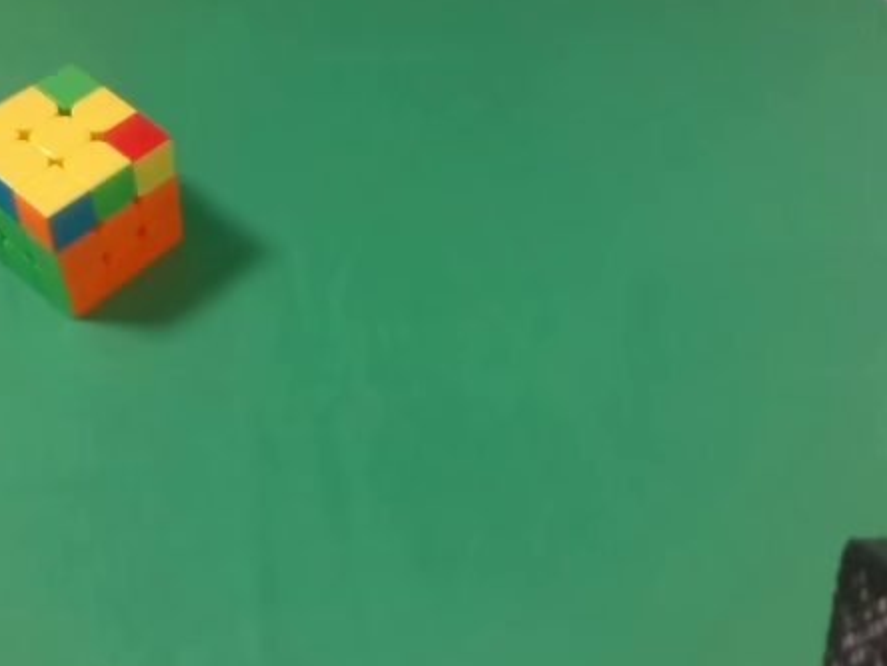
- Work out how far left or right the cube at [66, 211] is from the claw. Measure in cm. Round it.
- Left: 8 cm.
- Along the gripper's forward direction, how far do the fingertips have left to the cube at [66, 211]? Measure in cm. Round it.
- Approx. 29 cm.
